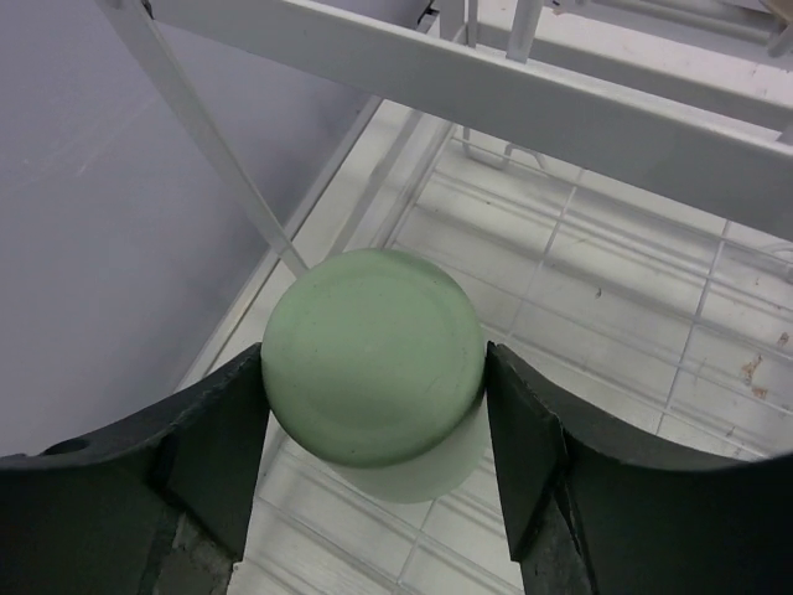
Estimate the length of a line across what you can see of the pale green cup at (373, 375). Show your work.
True span: about 5.8 cm
Opposite edges: (263, 377), (484, 374)
Span in the image = sqrt((484 - 263)^2 + (377 - 374)^2) = 221 px
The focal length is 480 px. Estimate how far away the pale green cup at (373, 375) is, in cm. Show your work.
Depth = focal length * true span / span in the image = 480 * 5.8 / 221 = 12.6 cm
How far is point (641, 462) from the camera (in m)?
0.058
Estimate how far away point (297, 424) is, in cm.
12.2
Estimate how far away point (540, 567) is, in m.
0.091
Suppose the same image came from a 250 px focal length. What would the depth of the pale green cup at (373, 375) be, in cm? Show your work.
Depth = focal length * true span / span in the image = 250 * 5.8 / 221 = 6.6 cm
